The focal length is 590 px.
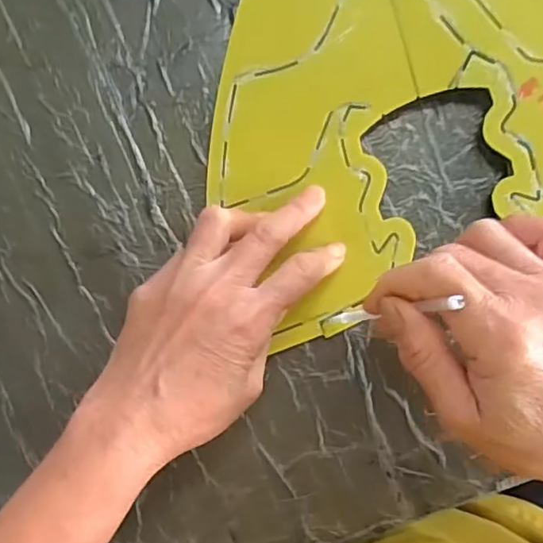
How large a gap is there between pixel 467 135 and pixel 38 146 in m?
0.240

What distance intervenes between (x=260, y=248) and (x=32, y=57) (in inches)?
7.13

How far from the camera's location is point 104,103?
0.347 metres

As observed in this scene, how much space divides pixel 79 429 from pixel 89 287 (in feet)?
0.341

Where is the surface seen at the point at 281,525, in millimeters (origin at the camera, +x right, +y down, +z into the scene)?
(6, 149, 325)

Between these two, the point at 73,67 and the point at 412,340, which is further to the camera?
the point at 73,67

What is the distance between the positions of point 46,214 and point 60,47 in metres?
0.093

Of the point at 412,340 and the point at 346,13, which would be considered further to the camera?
the point at 346,13

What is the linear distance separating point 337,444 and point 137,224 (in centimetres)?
17.2

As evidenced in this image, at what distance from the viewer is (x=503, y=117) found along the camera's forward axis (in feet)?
1.063

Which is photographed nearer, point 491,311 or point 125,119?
point 491,311

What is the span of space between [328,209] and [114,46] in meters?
0.151

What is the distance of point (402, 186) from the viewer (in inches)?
13.26

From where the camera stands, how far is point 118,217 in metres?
0.343

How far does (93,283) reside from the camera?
1.121 ft

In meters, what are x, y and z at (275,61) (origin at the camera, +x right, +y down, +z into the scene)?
(0.001, -0.109, 0.335)

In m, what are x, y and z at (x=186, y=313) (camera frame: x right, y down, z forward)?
(-0.040, 0.021, 0.274)

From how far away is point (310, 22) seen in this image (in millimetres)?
333

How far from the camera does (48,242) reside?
345 mm

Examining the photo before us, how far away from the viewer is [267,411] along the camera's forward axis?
0.333 metres

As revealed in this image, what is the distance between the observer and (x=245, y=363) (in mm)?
276
